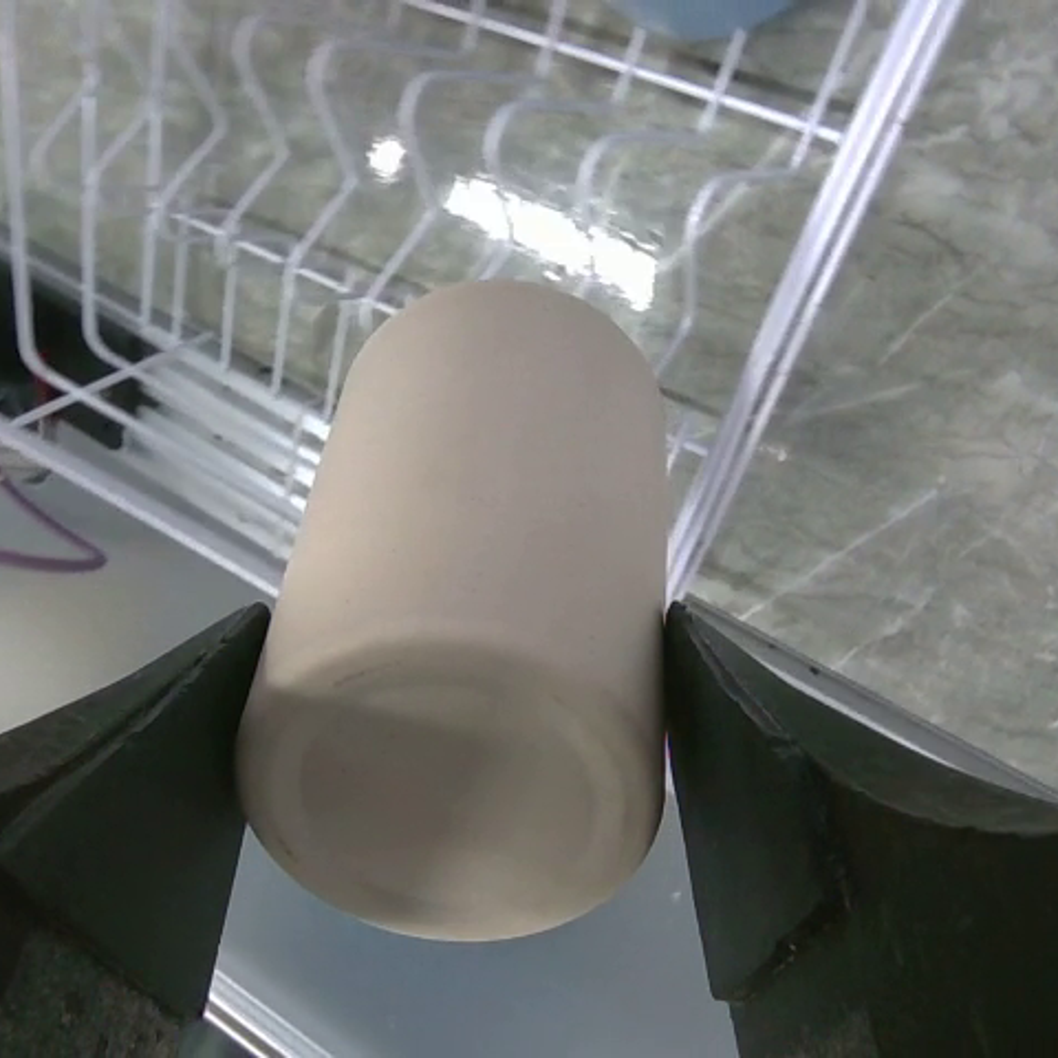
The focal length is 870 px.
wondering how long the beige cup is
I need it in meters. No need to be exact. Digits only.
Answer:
0.11
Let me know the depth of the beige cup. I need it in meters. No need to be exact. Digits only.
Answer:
0.11
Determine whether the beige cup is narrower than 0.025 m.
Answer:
No
